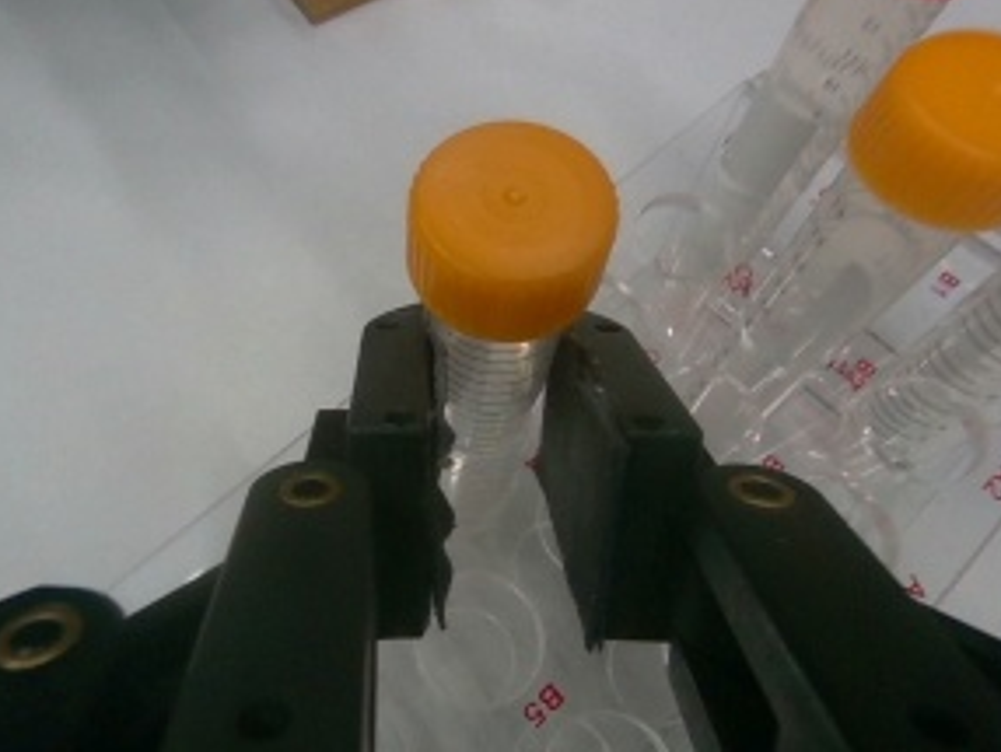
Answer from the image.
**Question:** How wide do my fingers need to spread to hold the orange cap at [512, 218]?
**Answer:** ~1.5 cm.

